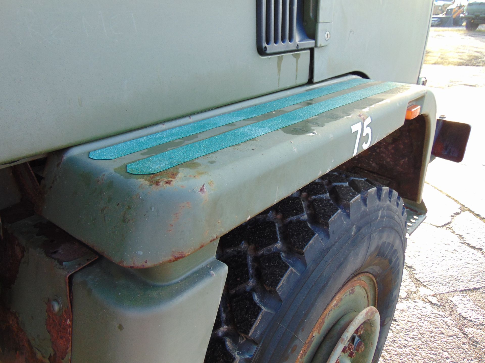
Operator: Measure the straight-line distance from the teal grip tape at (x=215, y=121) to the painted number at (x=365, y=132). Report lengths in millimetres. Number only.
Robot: 353
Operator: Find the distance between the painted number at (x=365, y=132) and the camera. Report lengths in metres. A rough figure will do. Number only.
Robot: 1.34
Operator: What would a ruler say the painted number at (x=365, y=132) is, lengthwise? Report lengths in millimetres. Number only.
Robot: 89
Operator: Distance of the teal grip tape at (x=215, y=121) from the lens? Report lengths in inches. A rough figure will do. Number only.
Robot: 49
